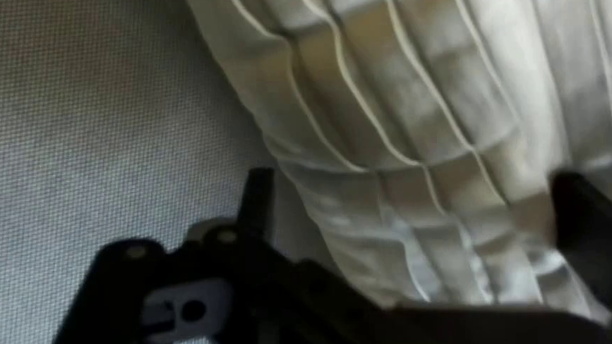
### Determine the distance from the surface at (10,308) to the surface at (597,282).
~0.169 metres

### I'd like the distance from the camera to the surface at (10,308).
~0.162 metres

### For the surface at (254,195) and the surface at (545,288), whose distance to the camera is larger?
The surface at (545,288)

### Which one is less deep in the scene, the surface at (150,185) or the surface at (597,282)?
The surface at (597,282)

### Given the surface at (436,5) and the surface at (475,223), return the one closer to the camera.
The surface at (436,5)

